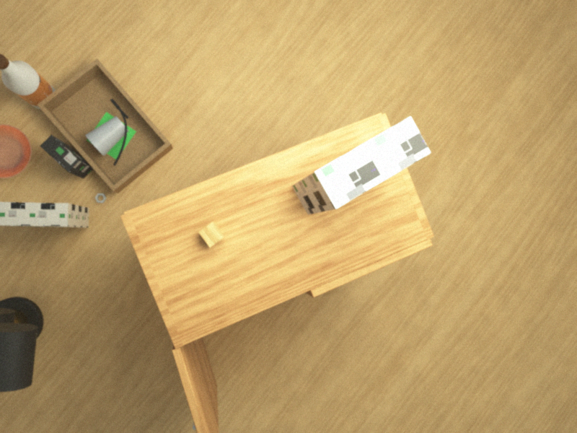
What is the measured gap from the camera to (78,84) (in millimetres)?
1426

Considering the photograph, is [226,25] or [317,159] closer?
[317,159]

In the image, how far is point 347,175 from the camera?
2.392 feet

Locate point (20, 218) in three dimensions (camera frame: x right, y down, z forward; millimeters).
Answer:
(-632, 4, 1227)

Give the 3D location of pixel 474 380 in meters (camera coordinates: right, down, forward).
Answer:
(0.576, 0.507, 1.610)

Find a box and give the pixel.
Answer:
(66, 156)

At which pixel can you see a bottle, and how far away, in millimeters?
(24, 81), 1248 millimeters

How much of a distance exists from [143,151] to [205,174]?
0.186m

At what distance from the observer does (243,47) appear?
5.044 feet

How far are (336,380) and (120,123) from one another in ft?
3.152

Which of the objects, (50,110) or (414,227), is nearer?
(414,227)

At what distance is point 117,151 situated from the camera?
4.820ft

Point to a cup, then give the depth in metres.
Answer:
(107, 135), 1.401 metres

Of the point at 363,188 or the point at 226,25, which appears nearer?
the point at 363,188

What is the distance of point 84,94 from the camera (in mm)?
1464

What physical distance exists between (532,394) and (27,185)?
1.635 meters

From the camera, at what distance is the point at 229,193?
0.916 metres

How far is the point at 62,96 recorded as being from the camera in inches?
55.72

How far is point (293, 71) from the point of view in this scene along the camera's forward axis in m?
1.557

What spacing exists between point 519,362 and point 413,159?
1175 millimetres
